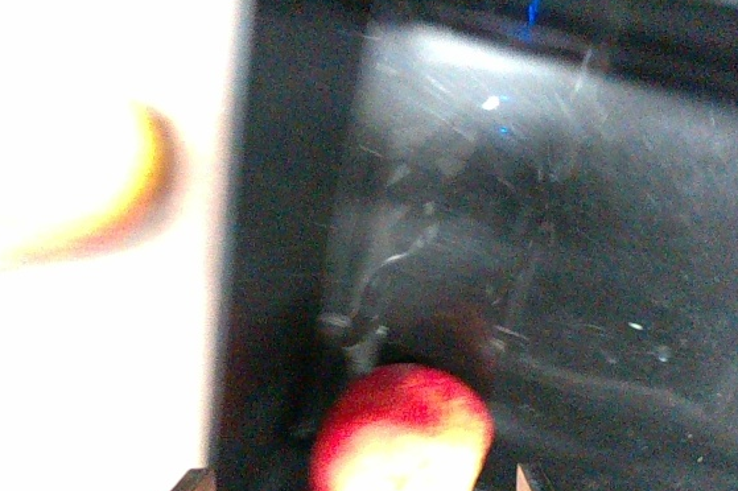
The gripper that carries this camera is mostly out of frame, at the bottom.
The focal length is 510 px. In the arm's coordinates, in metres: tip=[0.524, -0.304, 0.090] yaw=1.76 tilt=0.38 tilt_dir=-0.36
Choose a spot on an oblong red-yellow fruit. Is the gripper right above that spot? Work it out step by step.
Oblong red-yellow fruit: at (106, 199)
Going straight down, the gripper lands at: (418, 336)
Error right in the picture ≈ -0.118 m
Error up in the picture ≈ 0.076 m
Picture right, in the arm's axes = (cos(yaw), sin(yaw)) = (cos(1.76), sin(1.76)) = (-0.188, 0.982)
Picture up, in the arm's axes = (-sin(yaw), cos(yaw)) = (-0.982, -0.188)
Move = error right * picture right + error up * picture up = -0.118 * (-0.188, 0.982) + 0.076 * (-0.982, -0.188) = (-0.052, -0.130) m
Goal = tip + move = (0.524, -0.304) + (-0.052, -0.130) = (0.472, -0.434) m
Distance to move = sqrt((-0.052)^2 + (-0.130)^2) = 0.140 m
Lined up (within 0.02 m)? 0.140 >= 0.02, so no
